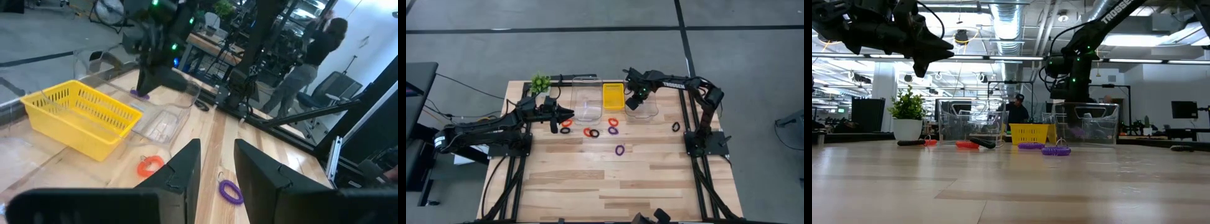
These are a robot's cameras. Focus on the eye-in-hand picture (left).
Input: In this wrist-cam shot, is the orange keychain near 149,166 on the left or the right side of the fingers?
Output: Left
Input: Work out how much the end effector should move sideways and vertically to point at the purple keychain near 230,192.
Output: Right by 4.9 centimetres, down by 22.8 centimetres
Input: How far forward of the tool tip is the purple keychain near 230,192, along the tool axis?
Output: 22.6 centimetres
